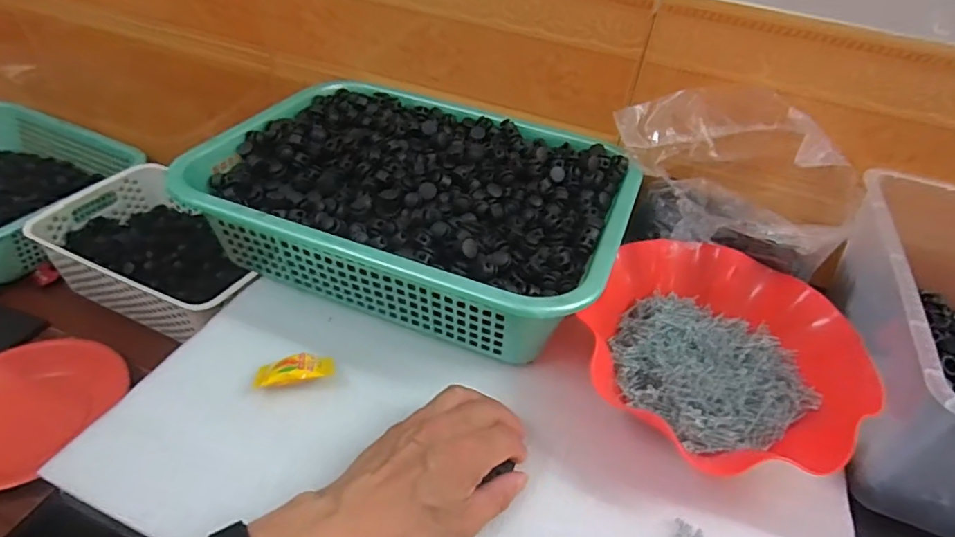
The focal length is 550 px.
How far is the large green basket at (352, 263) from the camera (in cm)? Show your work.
Edge pixels: (196, 146), (604, 290)
Physical span ≈ 42.9 cm
Span in the image = √((604 - 196)² + (290 - 146)²) = 433 px
Depth = focal length × physical span / span in the image = 550 × 42.9 / 433 = 54.5 cm
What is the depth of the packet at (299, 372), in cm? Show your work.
Edge pixels: (253, 380), (334, 361)
Physical span ≈ 6.6 cm
Span in the image = √((334 - 253)² + (380 - 361)²) = 83 px
Depth = focal length × physical span / span in the image = 550 × 6.6 / 83 = 43.7 cm
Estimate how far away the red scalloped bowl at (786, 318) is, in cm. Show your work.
Edge pixels: (590, 376), (879, 376)
Physical span ≈ 23.9 cm
Span in the image = 879 - 590 = 289 px
Depth = focal length × physical span / span in the image = 550 × 23.9 / 289 = 45.5 cm
